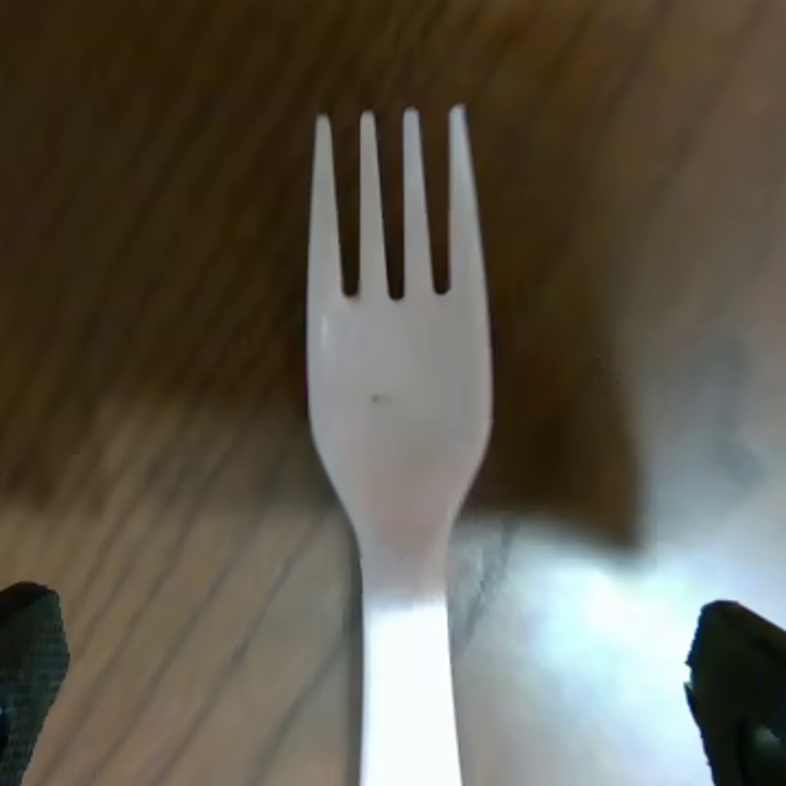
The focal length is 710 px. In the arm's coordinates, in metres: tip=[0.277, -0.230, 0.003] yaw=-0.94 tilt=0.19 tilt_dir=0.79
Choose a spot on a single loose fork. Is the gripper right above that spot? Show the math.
Single loose fork: at (402, 415)
Where the gripper would land: (373, 591)
Offset right in the image ≈ 0.005 m
Offset up in the image ≈ 0.029 m
Image right, in the arm's axes = (cos(yaw), sin(yaw)) = (cos(-0.94), sin(-0.94)) = (0.590, -0.808)
Image up, in the arm's axes = (-sin(yaw), cos(yaw)) = (0.808, 0.590)
Move = offset right * image right + offset up * image up = 0.005 * (0.590, -0.808) + 0.029 * (0.808, 0.590) = (0.026, 0.013) m
Target = tip + move = (0.277, -0.230) + (0.026, 0.013) = (0.303, -0.217) m
Distance to move = sqrt(0.026^2 + 0.013^2) = 0.029 m
Lined up (within 0.02 m)? 0.029 >= 0.02, so no
